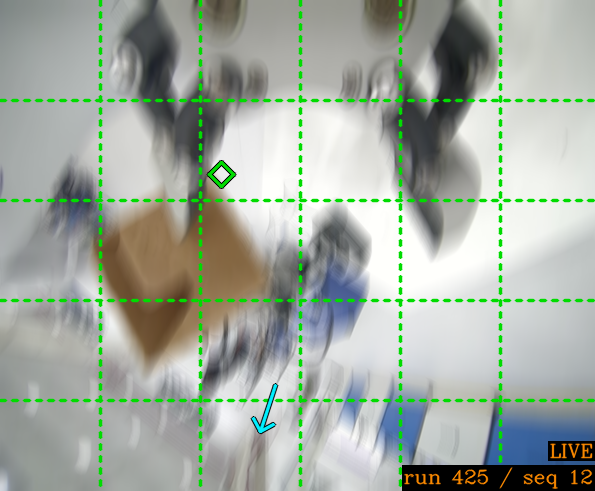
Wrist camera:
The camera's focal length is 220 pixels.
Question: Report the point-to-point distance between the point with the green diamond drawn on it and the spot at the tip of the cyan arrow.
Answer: 6.73 m

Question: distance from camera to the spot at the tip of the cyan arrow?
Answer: 5.68 m

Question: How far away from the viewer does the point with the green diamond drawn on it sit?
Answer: 2.21 m

